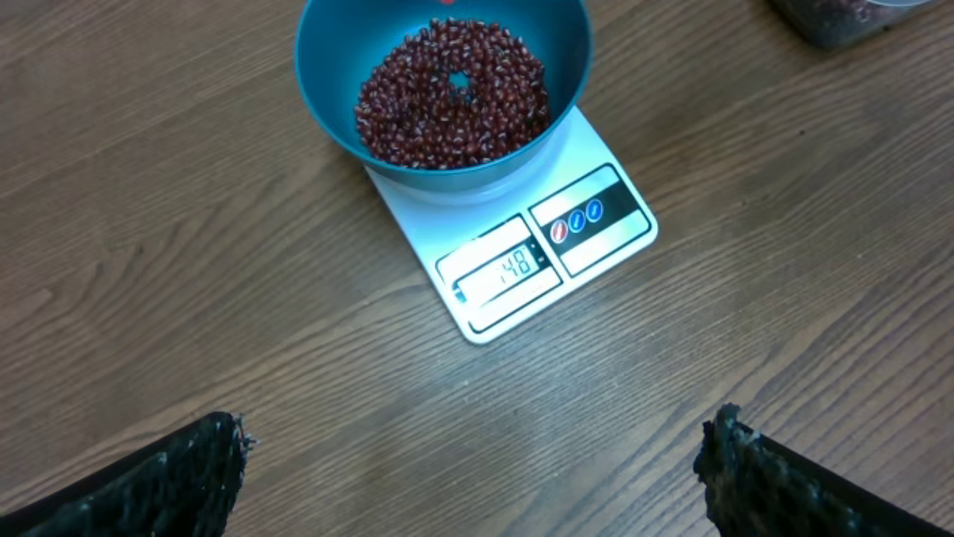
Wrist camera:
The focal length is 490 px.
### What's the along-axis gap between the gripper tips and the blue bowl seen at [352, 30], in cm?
27.7 centimeters.

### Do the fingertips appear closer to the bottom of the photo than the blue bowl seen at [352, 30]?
Yes.

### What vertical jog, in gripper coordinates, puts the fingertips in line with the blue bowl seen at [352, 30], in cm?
Up 7.4 centimeters.

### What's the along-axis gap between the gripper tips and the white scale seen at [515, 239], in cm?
23.0 centimeters.

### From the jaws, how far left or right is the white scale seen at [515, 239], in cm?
Right 2.4 centimeters.

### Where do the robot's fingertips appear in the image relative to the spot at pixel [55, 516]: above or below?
Above.

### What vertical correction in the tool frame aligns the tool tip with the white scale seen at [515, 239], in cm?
Down 5.2 centimeters.

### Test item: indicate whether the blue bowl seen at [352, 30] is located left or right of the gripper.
Left.

